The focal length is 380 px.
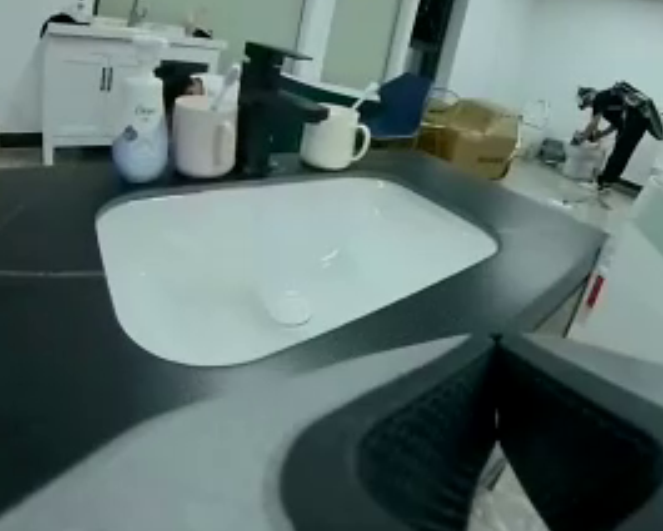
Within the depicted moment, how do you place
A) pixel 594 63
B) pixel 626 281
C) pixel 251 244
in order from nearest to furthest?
pixel 251 244 → pixel 626 281 → pixel 594 63

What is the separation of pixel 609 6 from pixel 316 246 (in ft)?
16.87

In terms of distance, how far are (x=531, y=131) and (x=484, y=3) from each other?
1726 mm

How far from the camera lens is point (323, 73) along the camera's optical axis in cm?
320.5

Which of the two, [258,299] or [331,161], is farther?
[331,161]

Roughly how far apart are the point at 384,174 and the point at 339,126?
0.12 meters

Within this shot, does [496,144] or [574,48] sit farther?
[574,48]

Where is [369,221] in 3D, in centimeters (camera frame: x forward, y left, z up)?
(49.1, -4.6, 5.5)

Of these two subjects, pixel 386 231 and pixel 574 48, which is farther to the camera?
pixel 574 48

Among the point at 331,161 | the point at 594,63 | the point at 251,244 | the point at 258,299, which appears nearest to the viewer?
the point at 258,299

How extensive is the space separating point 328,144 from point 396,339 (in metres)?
0.38

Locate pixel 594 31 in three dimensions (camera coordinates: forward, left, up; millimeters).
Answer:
(3233, -3101, 2846)

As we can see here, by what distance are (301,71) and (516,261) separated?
10.094ft

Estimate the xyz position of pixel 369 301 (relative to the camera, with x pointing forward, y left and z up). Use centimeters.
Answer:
(35.2, -3.2, -3.3)

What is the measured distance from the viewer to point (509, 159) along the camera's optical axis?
3.08 m

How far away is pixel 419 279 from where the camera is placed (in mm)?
389

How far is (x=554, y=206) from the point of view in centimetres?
272.1

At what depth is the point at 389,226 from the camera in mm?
485

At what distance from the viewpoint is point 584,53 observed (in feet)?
11.27

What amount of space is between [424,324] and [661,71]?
4.77m

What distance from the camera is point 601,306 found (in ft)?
4.42

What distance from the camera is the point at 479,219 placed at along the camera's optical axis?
53.1 cm

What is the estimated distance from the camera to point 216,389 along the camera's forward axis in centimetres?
25.9
